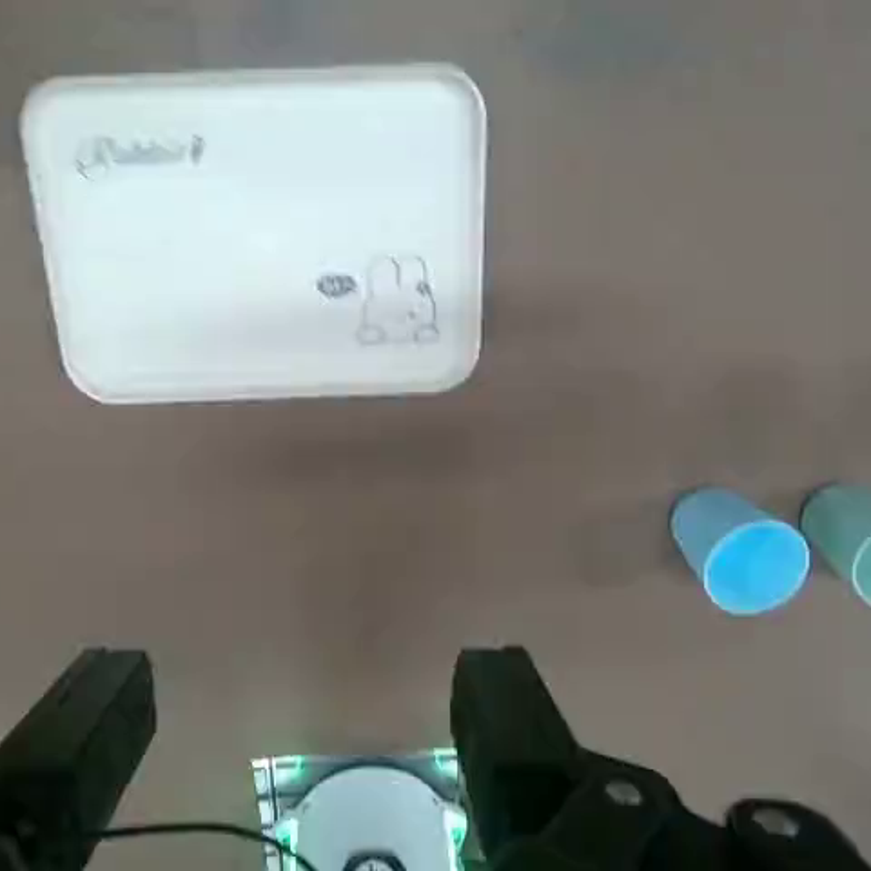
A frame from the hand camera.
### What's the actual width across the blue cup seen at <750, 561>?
69 millimetres, roughly.

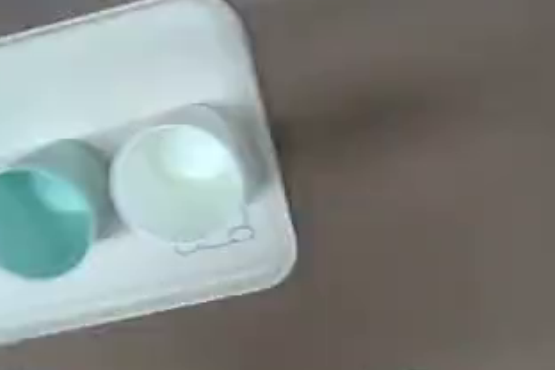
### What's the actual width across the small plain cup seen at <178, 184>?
91 millimetres, roughly.

